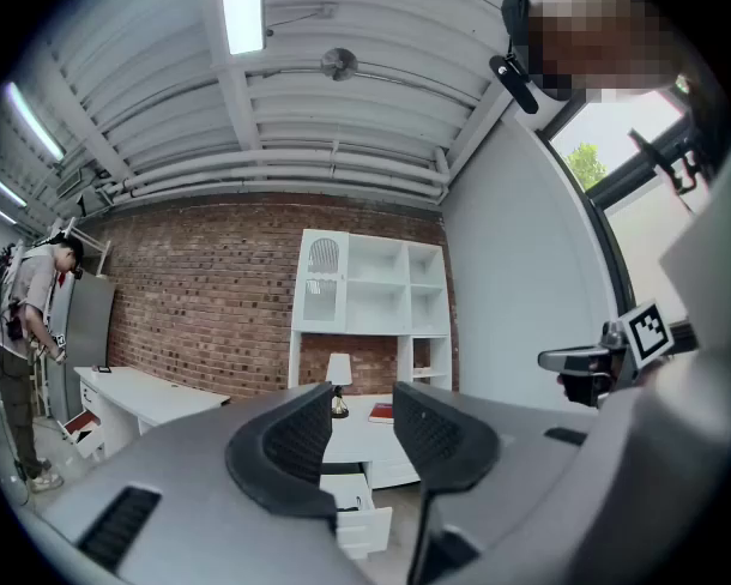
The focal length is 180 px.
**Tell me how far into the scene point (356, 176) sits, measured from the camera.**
about 137.4 centimeters

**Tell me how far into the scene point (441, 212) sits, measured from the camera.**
about 184.4 centimeters

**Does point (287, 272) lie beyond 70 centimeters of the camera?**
yes

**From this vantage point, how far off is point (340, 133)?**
about 133.7 centimeters

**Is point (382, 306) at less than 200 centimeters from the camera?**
yes

